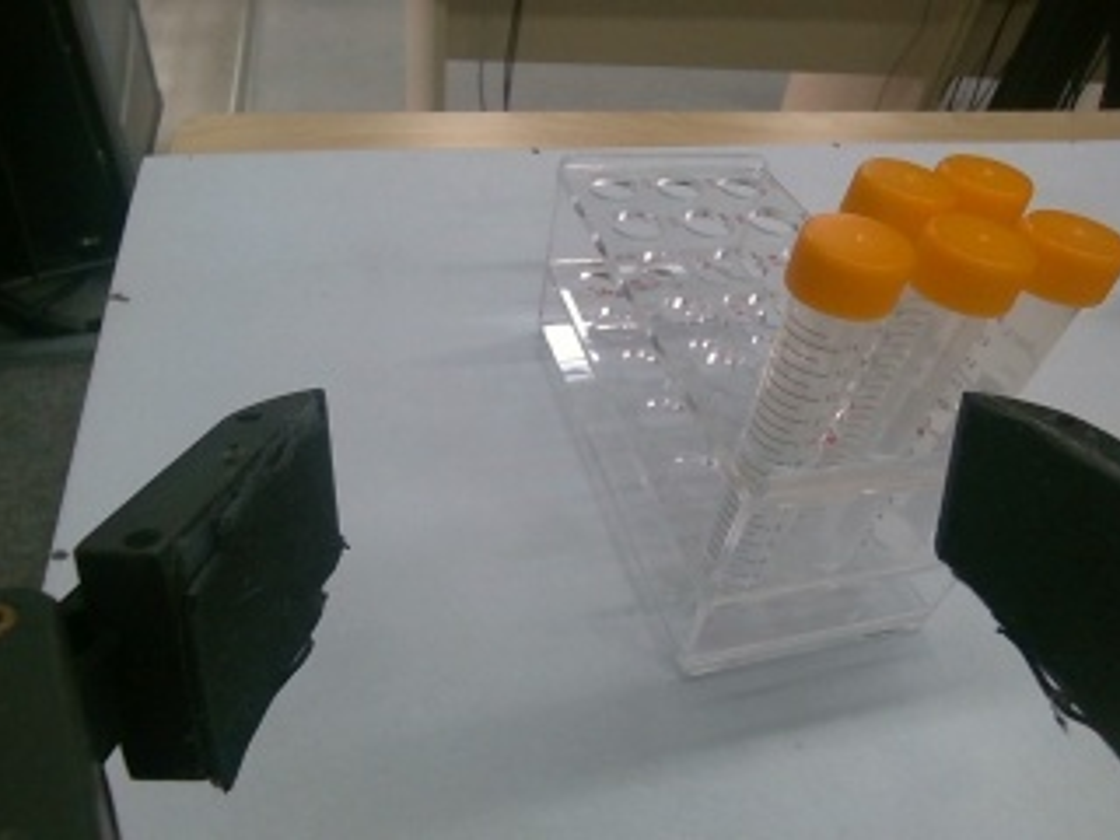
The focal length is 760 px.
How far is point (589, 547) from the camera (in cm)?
23.3
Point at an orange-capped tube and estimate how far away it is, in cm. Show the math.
Location: (988, 183)
Edge pixels: (938, 174), (1026, 198)
Size in the image = √((1026 − 938)² + (198 − 174)²) = 91 px
Physical size ≈ 1.8 cm
Distance from the camera = focal length × physical size ÷ size in the image = 760 × 1.8 ÷ 91 = 15.0 cm
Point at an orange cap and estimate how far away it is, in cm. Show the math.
Location: (852, 264)
Edge pixels: (794, 247), (904, 284)
Size in the image = √((904 − 794)² + (284 − 247)²) = 116 px
Physical size ≈ 2.0 cm
Distance from the camera = focal length × physical size ÷ size in the image = 760 × 2.0 ÷ 116 = 13.1 cm
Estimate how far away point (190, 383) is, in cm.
26.5
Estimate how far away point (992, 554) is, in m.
0.09
